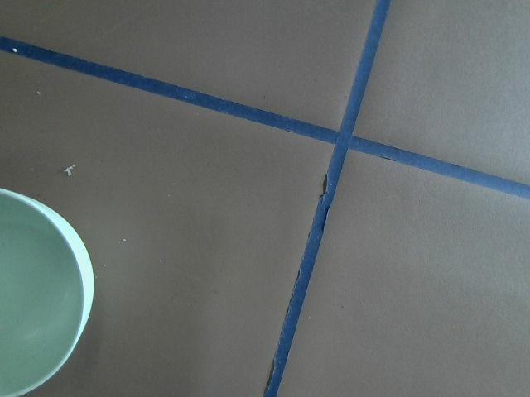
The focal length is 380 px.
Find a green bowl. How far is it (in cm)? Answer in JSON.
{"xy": [46, 276], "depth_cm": 28.0}
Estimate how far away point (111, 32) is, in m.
0.279
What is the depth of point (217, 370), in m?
0.296
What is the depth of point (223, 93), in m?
0.284
